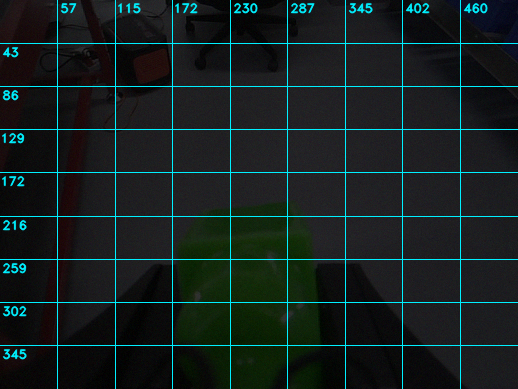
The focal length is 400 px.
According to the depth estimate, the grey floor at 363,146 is 1.72 m from the camera.
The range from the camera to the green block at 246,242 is 0.10 m.
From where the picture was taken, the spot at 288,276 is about 0.09 m away.
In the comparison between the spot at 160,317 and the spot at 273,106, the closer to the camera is the spot at 160,317.
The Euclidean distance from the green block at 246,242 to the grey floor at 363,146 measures 1.70 m.
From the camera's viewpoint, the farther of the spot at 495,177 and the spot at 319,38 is the spot at 319,38.
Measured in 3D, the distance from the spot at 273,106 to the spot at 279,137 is 0.22 m.
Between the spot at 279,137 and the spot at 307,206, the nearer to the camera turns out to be the spot at 307,206.
